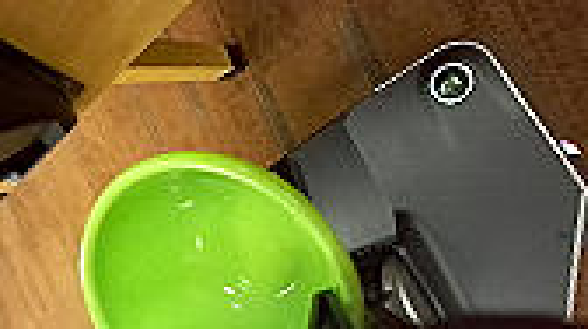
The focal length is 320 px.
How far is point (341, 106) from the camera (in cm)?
84.7
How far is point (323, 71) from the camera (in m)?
0.852
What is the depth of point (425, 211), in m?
0.493
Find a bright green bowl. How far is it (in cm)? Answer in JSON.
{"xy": [211, 253], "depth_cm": 17.2}
